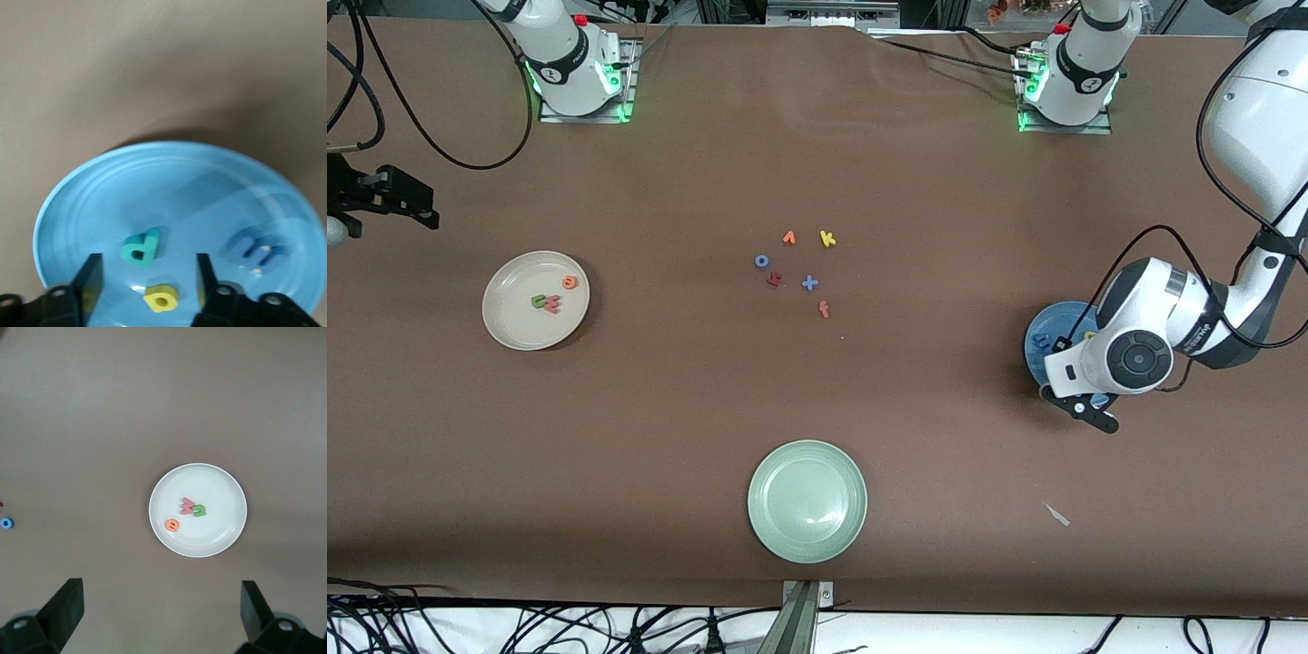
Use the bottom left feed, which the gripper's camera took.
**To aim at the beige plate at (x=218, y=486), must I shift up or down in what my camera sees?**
Up.

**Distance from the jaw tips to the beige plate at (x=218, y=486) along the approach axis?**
~0.391 m.

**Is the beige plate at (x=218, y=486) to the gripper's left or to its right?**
Right.

